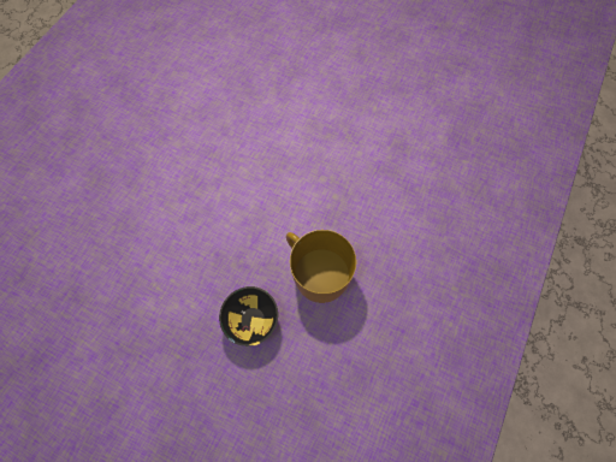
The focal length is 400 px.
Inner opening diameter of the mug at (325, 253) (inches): 4
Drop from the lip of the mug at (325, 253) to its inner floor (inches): 3
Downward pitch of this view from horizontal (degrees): 69
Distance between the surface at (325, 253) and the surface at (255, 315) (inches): 6
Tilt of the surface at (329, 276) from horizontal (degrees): 0
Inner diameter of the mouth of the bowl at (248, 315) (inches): 3
